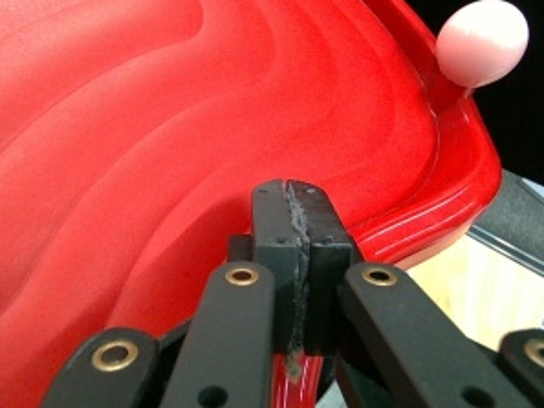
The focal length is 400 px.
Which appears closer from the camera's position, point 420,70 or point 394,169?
point 394,169

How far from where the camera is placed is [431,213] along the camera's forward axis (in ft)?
0.450

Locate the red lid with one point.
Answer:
[85,143]

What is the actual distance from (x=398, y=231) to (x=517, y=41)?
89mm

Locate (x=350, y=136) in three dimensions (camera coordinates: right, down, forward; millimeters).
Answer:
(32, -28, 166)

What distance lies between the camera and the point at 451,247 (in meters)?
0.533

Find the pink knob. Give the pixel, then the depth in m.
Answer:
[482,41], 0.155 m

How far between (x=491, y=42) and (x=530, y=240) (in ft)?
4.882

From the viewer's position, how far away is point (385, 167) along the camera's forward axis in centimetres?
16.2

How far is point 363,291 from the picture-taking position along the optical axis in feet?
0.233

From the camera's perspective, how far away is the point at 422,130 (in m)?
0.175

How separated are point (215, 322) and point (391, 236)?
85 mm

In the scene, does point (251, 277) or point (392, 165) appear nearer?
point (251, 277)

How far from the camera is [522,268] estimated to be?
0.533m

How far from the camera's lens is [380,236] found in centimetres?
13.0

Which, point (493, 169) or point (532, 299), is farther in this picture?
point (532, 299)

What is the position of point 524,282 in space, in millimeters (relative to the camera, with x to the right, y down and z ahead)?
(318, 99, 519)

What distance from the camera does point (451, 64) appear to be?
16.4 centimetres

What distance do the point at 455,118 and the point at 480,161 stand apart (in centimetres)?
2.9
